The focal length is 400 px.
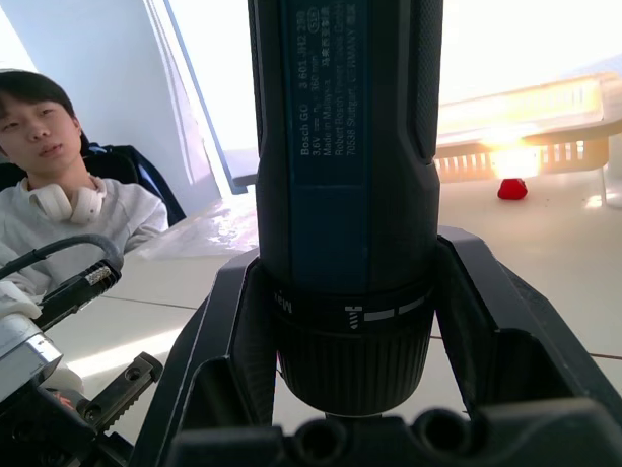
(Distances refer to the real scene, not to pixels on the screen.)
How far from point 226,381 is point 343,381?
31 millimetres

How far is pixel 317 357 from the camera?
0.272ft

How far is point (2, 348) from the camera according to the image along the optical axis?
0.366 ft

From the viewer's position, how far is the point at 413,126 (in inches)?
2.60

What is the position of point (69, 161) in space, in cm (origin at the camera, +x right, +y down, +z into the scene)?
(-53.3, -15.8, 86.7)

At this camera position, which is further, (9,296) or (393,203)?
(9,296)

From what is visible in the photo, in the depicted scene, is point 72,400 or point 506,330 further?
point 72,400

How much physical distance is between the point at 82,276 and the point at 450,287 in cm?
12.6

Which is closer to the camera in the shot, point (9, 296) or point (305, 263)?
point (305, 263)

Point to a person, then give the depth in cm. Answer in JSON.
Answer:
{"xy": [48, 191], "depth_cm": 85.1}

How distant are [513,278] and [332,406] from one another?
0.05 metres

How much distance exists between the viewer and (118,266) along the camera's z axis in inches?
6.01

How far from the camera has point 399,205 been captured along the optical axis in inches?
2.71

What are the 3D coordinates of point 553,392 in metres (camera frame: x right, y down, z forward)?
(0.036, 0.024, 0.058)

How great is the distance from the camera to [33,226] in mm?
851

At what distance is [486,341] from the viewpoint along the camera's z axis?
0.203 feet

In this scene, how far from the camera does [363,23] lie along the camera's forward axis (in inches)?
2.36

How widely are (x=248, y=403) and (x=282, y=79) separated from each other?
5.3cm
